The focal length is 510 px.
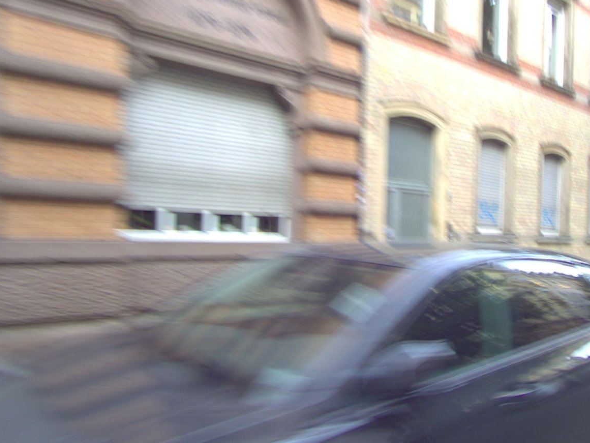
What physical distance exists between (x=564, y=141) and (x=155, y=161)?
30.9 feet

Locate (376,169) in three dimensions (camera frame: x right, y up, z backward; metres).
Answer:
(1.30, 0.79, -8.08)

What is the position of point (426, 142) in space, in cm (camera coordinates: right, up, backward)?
(237, 136, -910)

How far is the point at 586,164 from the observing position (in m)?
12.1

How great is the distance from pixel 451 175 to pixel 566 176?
4.37 metres

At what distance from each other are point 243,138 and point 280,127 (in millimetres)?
648

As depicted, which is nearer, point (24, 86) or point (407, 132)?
point (24, 86)

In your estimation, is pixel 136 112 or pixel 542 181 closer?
pixel 136 112

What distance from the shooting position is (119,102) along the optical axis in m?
5.89

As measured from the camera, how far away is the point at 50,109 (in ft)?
18.0

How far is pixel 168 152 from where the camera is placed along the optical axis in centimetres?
669

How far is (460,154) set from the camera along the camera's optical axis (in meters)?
9.29

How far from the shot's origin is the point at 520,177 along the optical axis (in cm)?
1047

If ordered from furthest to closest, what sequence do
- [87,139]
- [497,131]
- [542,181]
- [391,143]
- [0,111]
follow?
1. [542,181]
2. [497,131]
3. [391,143]
4. [87,139]
5. [0,111]

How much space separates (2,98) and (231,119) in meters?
2.72

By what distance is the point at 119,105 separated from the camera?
5885mm

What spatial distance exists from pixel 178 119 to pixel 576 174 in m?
9.69

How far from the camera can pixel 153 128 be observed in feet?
21.5

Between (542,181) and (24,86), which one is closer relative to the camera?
(24,86)

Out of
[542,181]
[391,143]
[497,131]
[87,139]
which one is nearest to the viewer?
[87,139]

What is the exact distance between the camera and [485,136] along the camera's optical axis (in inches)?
394

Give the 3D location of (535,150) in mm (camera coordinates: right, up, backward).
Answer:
(5250, 1495, -10781)

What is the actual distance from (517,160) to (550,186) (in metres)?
1.68
